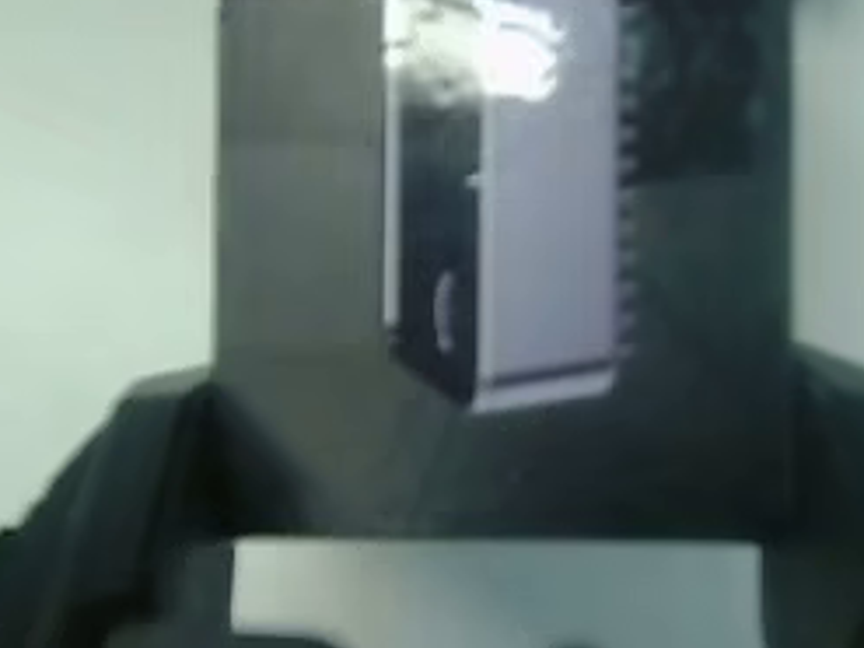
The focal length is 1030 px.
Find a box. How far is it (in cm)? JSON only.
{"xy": [505, 194], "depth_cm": 9.6}
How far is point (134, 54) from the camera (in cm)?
15.7
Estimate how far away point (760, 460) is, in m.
0.094
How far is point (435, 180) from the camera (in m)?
0.096
